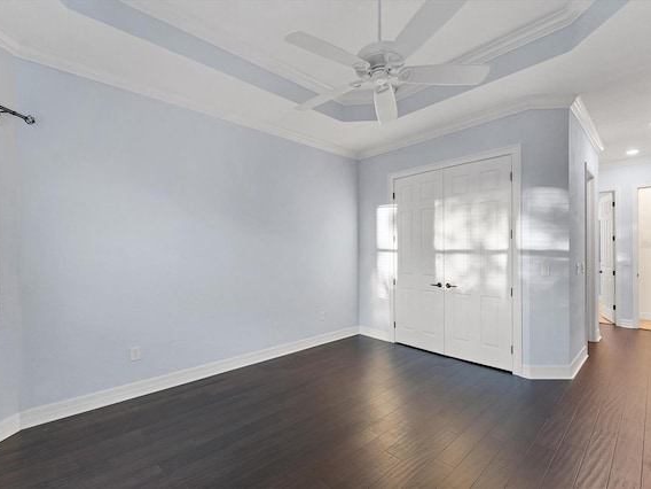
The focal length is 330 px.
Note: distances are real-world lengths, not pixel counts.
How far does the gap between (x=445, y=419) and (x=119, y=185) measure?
329 cm

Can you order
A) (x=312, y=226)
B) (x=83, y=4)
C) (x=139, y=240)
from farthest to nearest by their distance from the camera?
(x=312, y=226) → (x=139, y=240) → (x=83, y=4)

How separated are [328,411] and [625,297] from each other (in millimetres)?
5581

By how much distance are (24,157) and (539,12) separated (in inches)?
156

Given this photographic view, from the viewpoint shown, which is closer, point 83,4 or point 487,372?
point 83,4

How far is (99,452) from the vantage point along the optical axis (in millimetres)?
2134

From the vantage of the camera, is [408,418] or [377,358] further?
[377,358]

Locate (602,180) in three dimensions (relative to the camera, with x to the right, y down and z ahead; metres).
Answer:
(4.68, -1.08, 5.78)

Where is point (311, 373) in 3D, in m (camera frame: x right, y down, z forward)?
(-0.16, 1.37, 3.52)

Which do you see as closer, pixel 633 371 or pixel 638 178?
pixel 633 371

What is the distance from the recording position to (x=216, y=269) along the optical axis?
347 cm

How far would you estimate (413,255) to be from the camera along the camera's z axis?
441 cm

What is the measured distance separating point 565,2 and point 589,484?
310cm

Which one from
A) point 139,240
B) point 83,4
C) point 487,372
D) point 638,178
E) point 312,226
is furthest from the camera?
point 638,178

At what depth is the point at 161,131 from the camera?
10.1 ft

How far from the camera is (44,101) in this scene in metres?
2.47

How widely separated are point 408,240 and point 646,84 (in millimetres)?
2646

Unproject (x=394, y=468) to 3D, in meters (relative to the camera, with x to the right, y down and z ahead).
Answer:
(0.42, 1.35, 2.02)

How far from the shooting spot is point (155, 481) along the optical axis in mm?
1887

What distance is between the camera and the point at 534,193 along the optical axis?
3.41m

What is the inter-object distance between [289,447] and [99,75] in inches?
128

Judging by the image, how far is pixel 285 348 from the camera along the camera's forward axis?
4.13m

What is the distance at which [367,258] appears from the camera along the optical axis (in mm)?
5035
